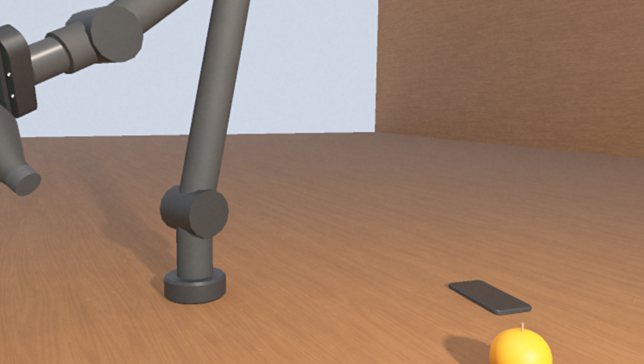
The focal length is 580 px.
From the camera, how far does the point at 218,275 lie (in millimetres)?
930

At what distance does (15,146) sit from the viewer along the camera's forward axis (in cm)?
62.2

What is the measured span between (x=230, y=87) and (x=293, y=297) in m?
0.351

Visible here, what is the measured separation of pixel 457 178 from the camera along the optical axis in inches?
94.39

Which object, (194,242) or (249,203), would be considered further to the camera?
(249,203)

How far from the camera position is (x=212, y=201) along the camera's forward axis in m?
0.896

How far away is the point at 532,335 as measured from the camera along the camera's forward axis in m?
0.641

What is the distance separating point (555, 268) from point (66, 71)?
921mm

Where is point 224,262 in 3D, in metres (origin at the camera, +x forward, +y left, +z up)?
(1.127, 0.189, -0.157)

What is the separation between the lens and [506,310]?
2.851 feet

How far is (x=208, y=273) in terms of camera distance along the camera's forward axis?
921 mm

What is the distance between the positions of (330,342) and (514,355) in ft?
0.793

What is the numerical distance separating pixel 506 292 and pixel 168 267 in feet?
1.997

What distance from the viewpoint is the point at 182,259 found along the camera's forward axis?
908 mm

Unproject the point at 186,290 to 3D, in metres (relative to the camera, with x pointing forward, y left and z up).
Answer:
(0.890, 0.208, -0.166)

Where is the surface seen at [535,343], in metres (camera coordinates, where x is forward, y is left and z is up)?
(0.631, -0.235, -0.178)

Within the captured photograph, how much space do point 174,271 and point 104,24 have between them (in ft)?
1.328

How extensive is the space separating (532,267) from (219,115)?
26.31 inches

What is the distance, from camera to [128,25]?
780 millimetres
